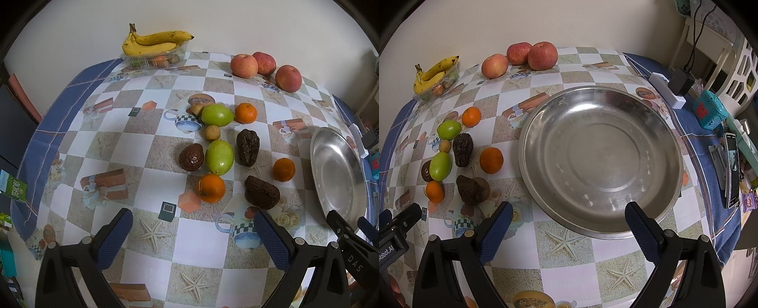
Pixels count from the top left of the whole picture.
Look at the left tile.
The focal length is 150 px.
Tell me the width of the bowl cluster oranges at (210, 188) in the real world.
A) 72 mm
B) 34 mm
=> B
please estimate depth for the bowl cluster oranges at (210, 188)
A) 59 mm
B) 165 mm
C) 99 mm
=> B
